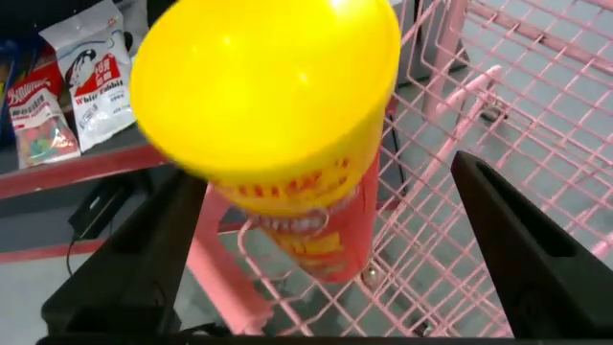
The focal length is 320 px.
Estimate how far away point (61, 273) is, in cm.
101.2
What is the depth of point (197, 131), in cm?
6.9
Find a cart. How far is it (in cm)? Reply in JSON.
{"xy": [428, 274], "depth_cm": 75.5}
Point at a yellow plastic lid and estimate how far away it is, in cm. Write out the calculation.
Pixel: (264, 73)
Edges: (130, 88), (391, 88)
Size in pixels = 391 - 130 = 261 px
True size ≈ 6.0 cm
Depth = focal length * true size / size in pixels = 320 * 6.0 / 261 = 7.4 cm
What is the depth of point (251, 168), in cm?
6.7
